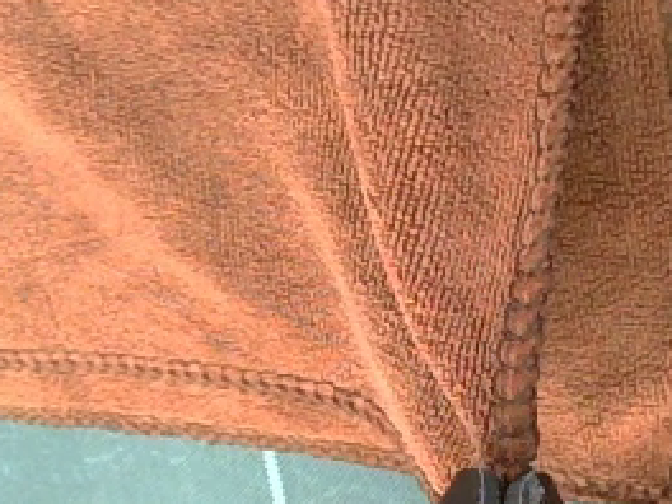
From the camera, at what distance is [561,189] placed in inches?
5.66

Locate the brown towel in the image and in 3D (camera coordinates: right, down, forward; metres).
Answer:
(161, 95), at (-0.030, -0.027, 0.192)

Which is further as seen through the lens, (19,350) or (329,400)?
(19,350)

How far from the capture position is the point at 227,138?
0.617 ft

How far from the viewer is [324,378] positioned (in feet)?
0.662

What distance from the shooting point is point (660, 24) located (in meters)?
0.145

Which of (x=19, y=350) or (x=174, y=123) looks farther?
(x=19, y=350)

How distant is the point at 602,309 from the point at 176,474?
12.4 cm

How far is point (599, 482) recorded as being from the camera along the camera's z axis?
17.8 cm

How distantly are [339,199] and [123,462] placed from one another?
0.365ft

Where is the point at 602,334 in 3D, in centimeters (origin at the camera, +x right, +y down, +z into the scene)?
(4.5, 1.4, 16.6)

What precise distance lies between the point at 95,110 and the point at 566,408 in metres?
0.102

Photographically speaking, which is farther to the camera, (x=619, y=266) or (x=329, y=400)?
(x=329, y=400)

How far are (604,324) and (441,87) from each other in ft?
0.163

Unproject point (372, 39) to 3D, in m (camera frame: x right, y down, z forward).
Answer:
(0.006, -0.030, 0.148)

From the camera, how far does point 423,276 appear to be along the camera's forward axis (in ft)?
0.485

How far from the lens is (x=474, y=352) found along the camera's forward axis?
146mm

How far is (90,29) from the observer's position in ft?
0.633
